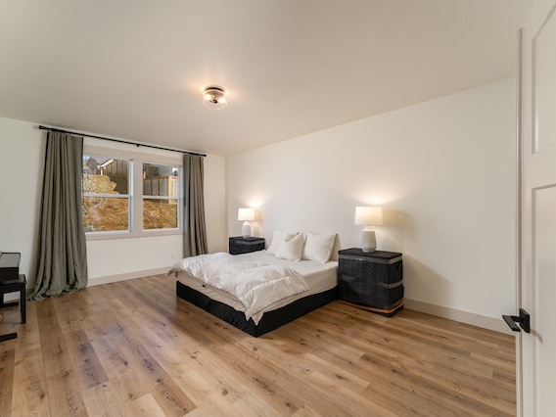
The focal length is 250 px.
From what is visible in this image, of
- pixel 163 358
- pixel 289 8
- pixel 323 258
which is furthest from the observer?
pixel 323 258

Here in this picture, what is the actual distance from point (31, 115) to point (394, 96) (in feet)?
15.7

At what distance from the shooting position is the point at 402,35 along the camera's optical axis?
198cm

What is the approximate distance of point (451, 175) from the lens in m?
3.06

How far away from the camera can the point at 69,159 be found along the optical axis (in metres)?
3.87

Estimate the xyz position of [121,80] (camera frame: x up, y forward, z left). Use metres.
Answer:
(1.29, 2.48, 1.59)

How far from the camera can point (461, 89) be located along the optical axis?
2932 mm

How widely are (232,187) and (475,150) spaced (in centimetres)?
448

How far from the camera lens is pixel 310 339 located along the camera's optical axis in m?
2.55

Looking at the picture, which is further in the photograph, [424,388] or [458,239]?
[458,239]

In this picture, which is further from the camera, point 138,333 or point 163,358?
point 138,333

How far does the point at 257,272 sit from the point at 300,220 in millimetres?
1838

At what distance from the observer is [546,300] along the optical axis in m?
0.88

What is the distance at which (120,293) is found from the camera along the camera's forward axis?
3807 millimetres

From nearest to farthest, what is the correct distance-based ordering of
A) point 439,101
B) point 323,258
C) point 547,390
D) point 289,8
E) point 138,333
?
point 547,390
point 289,8
point 138,333
point 439,101
point 323,258

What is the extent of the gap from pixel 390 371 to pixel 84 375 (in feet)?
7.85

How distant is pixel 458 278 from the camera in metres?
3.01

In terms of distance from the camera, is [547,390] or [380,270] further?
[380,270]

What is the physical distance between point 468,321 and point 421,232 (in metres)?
1.06

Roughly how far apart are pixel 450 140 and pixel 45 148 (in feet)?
18.6

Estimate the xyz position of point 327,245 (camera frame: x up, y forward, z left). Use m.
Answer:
(-0.57, 3.99, -0.75)

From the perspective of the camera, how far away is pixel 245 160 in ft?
18.5

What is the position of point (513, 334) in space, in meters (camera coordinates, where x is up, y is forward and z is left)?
(-1.30, 2.74, -2.42)
